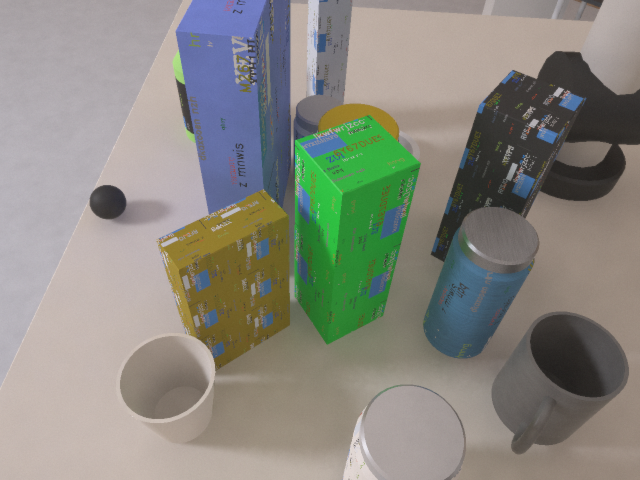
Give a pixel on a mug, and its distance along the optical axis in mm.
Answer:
(569,366), 473 mm

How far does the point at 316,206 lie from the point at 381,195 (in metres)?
0.05

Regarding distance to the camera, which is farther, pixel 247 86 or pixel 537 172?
pixel 537 172

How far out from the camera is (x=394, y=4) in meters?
2.67

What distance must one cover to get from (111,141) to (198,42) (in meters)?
1.68

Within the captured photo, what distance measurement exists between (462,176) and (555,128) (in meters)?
0.10

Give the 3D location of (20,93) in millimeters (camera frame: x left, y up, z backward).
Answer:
(1188, 581, -2048)

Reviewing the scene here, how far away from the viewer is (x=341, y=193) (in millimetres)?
352

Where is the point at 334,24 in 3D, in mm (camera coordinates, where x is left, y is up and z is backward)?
(-17, 246, -589)

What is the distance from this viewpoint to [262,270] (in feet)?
1.39

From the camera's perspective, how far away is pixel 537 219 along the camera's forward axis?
2.076 feet

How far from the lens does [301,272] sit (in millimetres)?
493

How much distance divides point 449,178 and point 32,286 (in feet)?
4.20

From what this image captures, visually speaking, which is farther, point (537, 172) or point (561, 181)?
point (561, 181)

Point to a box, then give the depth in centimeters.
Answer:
(349, 222), 37.9 centimeters

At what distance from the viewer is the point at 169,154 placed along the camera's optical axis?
683mm

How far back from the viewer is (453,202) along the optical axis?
51.9 centimetres

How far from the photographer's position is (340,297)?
45.4 centimetres

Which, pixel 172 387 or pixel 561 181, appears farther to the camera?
pixel 561 181
